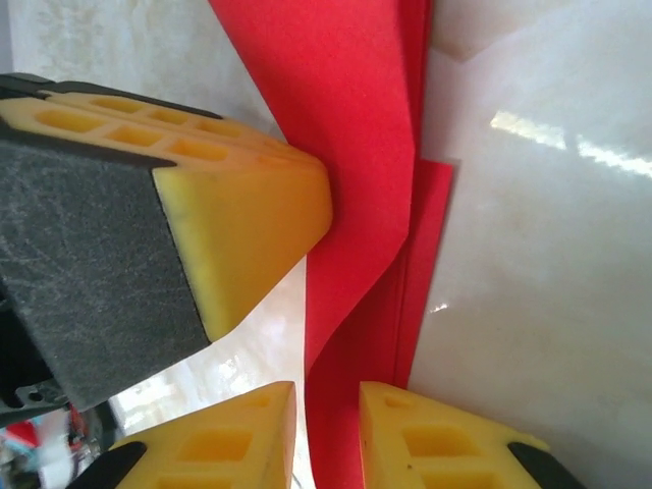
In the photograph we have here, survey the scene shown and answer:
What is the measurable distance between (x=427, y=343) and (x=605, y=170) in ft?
0.147

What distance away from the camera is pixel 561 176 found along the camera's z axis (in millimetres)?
62

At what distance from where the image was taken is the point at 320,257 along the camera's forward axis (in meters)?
0.099

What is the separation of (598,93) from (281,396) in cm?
7.5

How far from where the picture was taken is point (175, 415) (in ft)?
0.626

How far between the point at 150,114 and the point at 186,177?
0.040 meters

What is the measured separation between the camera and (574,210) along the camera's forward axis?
2.40 inches

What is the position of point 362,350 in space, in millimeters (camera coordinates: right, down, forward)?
(8, 24, 93)

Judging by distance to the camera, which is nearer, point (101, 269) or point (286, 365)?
point (101, 269)

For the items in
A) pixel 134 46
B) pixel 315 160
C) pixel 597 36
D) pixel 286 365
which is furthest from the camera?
pixel 134 46

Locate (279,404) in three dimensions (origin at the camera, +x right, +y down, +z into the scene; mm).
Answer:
(-9, 30, 77)

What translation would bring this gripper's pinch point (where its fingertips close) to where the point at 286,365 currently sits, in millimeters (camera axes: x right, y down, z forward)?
(-12, -1, 26)

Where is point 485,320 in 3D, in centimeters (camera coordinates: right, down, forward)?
(2.9, 1.3, 7.3)

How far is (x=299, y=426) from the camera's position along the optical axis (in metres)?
0.119

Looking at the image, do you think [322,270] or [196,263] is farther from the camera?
[322,270]

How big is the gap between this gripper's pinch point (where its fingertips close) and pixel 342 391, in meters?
0.005

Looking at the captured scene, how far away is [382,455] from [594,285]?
4.1cm

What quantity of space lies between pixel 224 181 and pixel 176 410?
160 millimetres

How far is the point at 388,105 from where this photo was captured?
0.245ft

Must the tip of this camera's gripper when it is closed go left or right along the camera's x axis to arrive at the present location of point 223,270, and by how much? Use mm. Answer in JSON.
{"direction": "left", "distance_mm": 18}

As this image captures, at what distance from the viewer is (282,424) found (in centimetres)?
7.2

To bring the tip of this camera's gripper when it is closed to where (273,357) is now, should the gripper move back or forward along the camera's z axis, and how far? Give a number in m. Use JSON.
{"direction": "forward", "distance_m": 0.031}

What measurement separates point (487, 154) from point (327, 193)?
0.109ft

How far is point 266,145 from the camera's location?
0.090m

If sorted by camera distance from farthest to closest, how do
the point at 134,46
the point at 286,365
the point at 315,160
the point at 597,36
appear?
1. the point at 134,46
2. the point at 286,365
3. the point at 315,160
4. the point at 597,36

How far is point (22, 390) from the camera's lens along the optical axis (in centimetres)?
8.3
